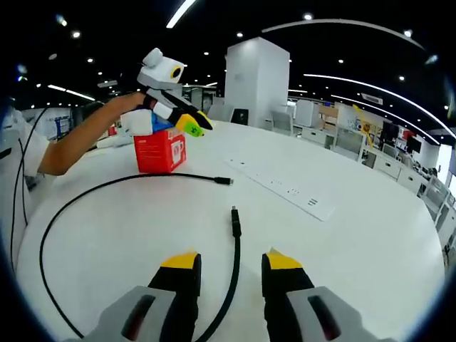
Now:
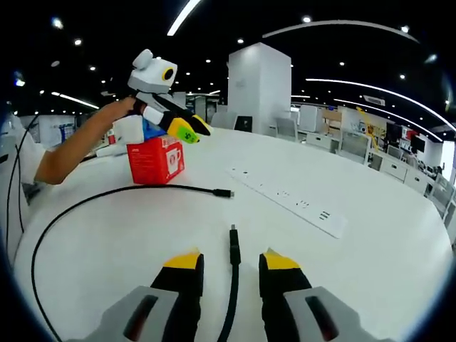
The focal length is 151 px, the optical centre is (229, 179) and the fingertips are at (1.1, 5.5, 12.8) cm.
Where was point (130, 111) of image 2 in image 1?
[139, 105]
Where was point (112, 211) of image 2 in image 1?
[119, 200]
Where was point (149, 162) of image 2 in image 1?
[156, 153]
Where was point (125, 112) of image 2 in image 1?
[134, 107]
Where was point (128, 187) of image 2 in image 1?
[133, 175]
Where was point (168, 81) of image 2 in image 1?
[175, 79]
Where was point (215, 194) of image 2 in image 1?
[216, 182]
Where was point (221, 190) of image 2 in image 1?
[222, 178]
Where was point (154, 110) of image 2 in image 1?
[164, 106]
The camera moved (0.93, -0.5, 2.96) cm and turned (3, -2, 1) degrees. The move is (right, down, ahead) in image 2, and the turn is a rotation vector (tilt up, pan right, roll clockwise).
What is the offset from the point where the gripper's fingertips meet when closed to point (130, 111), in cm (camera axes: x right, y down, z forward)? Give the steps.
In image 1: (139, 105)
Lens distortion: too large to triangulate
Estimated depth ≈ 19.6 cm
Right of the camera ≈ -16.9 cm
Down from the camera ≈ -11.5 cm
Offset = (right, down, depth) − fingertips = (-16.9, -11.5, 19.6) − (1.1, 5.5, 12.8) = (-18.0, -17.0, 6.8) cm
Would the fingertips close on that exact spot? no
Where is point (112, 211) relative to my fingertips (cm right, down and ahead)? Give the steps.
In image 1: (119, 200)
Lens distortion: too large to triangulate
Estimated depth ≈ 18.4 cm
Right of the camera ≈ -18.6 cm
Down from the camera ≈ 5.3 cm
Offset = (right, down, depth) − fingertips = (-18.6, 5.3, 18.4) − (1.1, 5.5, 12.8) = (-19.7, -0.2, 5.6) cm
Would the fingertips close on that exact spot? no
